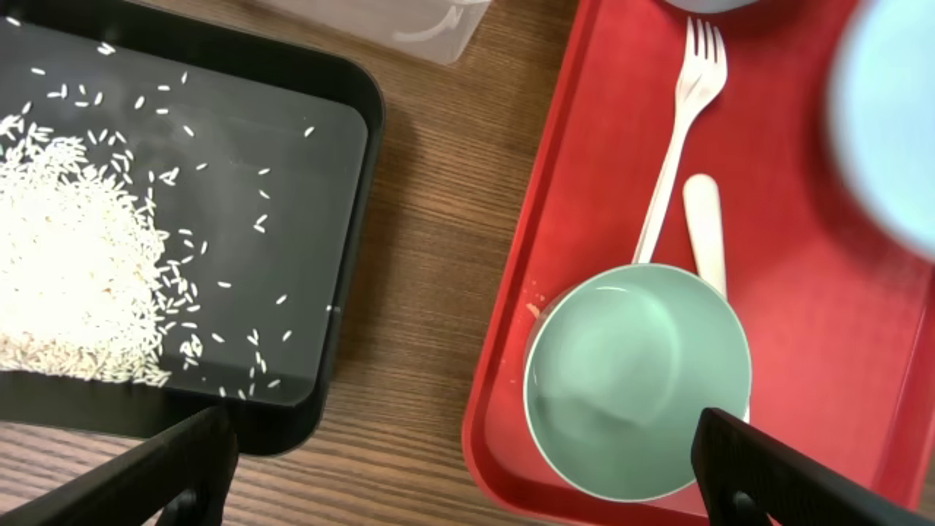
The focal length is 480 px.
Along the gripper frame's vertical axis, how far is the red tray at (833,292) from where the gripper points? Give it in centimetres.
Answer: 7.7 centimetres down
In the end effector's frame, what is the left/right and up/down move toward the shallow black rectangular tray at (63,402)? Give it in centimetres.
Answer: 19.0 centimetres to the left, 8.3 centimetres down
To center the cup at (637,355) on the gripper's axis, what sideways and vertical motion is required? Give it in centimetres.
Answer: 9.9 centimetres to the right, 9.7 centimetres down
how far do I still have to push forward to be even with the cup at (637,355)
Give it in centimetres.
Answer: ~15.4 centimetres
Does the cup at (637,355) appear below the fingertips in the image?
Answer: Nope
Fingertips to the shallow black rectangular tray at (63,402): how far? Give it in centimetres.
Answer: ~22.9 centimetres
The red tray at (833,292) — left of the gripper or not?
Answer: Nope
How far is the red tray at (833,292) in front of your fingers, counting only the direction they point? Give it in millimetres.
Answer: ~192 millimetres
